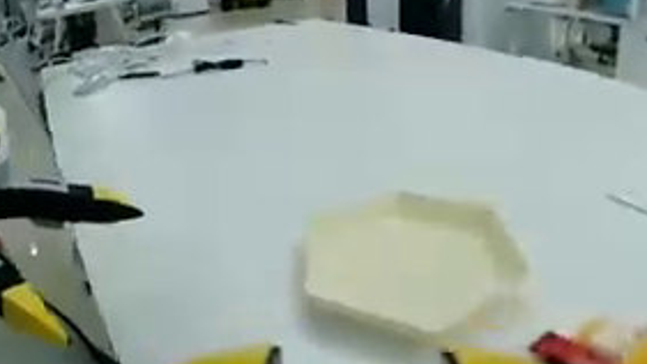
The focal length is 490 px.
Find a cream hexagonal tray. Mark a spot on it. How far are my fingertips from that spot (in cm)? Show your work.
Where the fingertips would meet: pixel (410, 333), depth ≈ 12.8 cm
Cream hexagonal tray: pixel (413, 263), depth ≈ 46.0 cm
Forward = object depth - fingertip depth = 46.0 - 12.8 = 33.2 cm
Right of the fingertips ≈ 3.0 cm
Down from the fingertips ≈ 6.9 cm
Distance = √(forward² + right² + down²) = √(33.2² + 3.0² + 6.9²) = 34.0 cm
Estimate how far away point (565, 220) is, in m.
0.53
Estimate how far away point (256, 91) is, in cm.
104.8
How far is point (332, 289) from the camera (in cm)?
42.5
